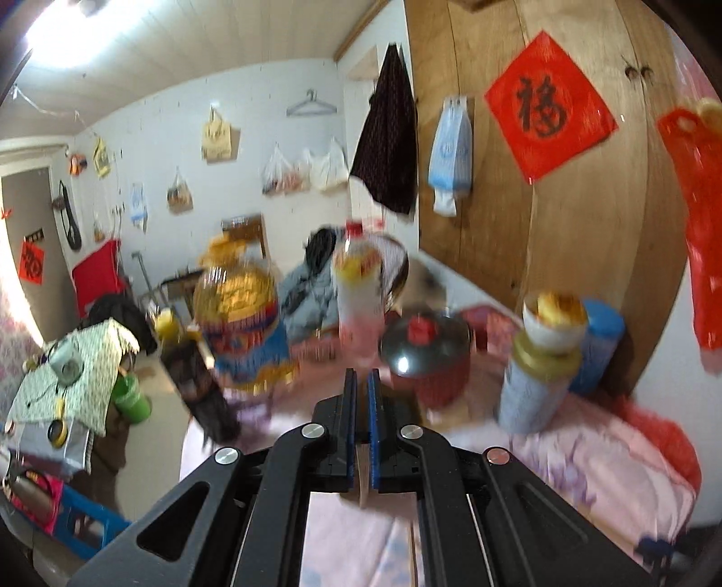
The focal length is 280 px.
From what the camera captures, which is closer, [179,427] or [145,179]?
[179,427]

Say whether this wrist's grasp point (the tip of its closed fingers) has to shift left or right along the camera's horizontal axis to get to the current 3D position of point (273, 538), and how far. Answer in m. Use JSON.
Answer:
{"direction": "left", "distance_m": 0.018}

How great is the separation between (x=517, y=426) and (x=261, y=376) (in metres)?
0.488

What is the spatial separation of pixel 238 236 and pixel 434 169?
188.2 centimetres

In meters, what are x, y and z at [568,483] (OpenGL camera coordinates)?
(0.349, -0.299, -0.299)

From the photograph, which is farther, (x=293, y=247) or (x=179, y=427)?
(x=293, y=247)

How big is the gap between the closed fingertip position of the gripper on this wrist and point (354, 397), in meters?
0.031

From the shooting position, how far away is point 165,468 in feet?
3.318

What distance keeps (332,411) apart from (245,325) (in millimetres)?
400

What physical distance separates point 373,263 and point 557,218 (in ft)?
1.583

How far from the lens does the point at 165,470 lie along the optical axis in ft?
3.278

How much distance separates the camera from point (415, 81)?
35.35 inches

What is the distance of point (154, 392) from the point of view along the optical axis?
1.495m

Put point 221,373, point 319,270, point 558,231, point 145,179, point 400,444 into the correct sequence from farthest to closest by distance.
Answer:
point 145,179 > point 319,270 > point 558,231 > point 221,373 > point 400,444

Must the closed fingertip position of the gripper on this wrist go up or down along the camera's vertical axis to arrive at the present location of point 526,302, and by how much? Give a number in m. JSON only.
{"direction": "up", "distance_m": 0.042}

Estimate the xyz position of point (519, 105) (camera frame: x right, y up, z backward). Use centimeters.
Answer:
(41.7, 53.5, -50.2)

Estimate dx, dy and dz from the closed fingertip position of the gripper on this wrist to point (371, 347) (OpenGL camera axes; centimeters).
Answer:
(1.8, -4.8, -44.7)

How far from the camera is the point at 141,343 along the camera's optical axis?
5.868ft

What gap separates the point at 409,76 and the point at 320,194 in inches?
58.79

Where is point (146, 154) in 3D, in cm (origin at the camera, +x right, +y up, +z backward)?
(-184.7, 131.1, -156.0)

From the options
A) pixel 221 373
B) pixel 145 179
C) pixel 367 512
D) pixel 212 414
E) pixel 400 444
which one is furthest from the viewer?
pixel 145 179

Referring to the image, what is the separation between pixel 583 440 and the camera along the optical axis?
354 mm

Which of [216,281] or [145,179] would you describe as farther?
[145,179]

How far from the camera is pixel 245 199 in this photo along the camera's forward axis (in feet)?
6.874

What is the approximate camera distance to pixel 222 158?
1.855 metres

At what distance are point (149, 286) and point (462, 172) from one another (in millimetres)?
2718

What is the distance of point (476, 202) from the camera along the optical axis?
2.725 feet
